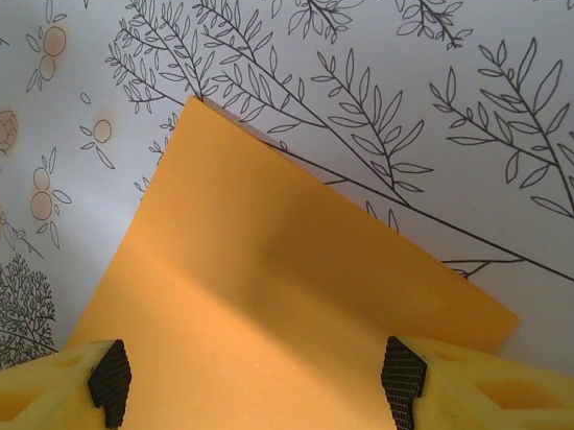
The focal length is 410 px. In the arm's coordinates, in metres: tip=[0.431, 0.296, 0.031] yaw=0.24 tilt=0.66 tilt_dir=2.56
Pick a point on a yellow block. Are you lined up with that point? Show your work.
Yellow block: pixel (254, 293)
Spot straight below the gripper: (285, 338)
Offset right in the picture ≈ -0.010 m
Offset up in the picture ≈ 0.012 m
Picture right, in the arm's axes = (cos(yaw), sin(yaw)) = (cos(0.24), sin(0.24)) = (0.971, 0.238)
Picture up, in the arm's axes = (-sin(yaw), cos(yaw)) = (-0.238, 0.971)
Move = offset right * picture right + offset up * picture up = -0.010 * (0.971, 0.238) + 0.012 * (-0.238, 0.971) = (-0.013, 0.009) m
Target = tip + move = (0.431, 0.296) + (-0.013, 0.009) = (0.418, 0.305) m
Length of the move = sqrt((-0.013)^2 + 0.009^2) = 0.016 m
Lined up (within 0.02 m)? 0.016 < 0.02, so yes
